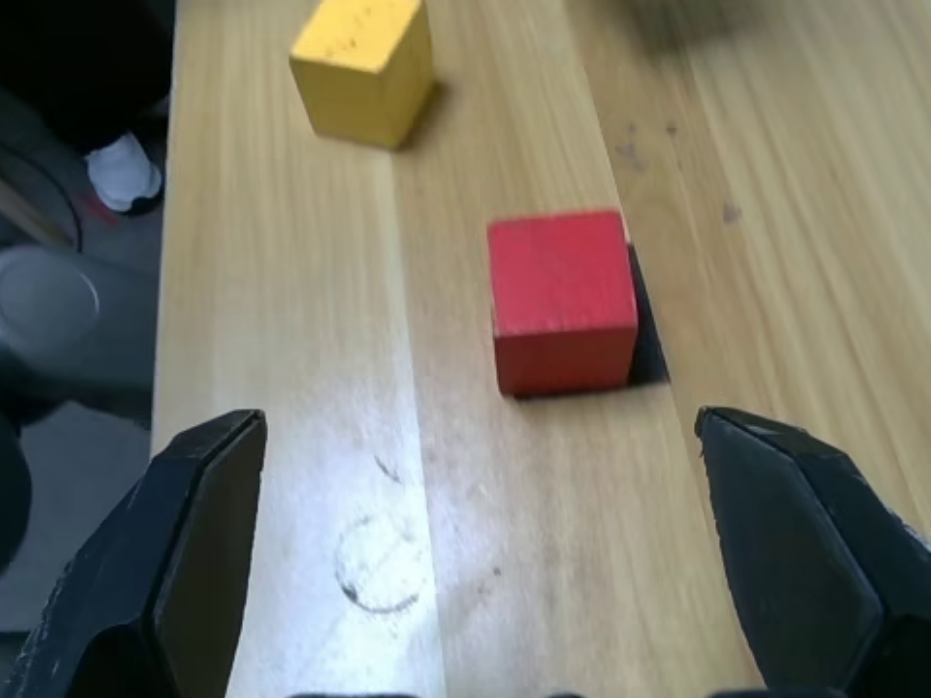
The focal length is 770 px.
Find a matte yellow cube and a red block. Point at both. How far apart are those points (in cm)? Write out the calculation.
Matte yellow cube: at (363, 63), depth ≈ 27.0 cm
Red block: at (561, 280), depth ≈ 21.8 cm
Difference in the image plane ≈ 10.4 cm
Depth difference = 27.0 − 21.8 = 5.2 cm
Total distance = √(difference in the image plane² + depth difference²) = √(10.4² + 5.2²) = 11.6 cm
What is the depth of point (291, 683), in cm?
22.0
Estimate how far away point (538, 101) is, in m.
0.30
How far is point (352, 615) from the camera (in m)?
0.23
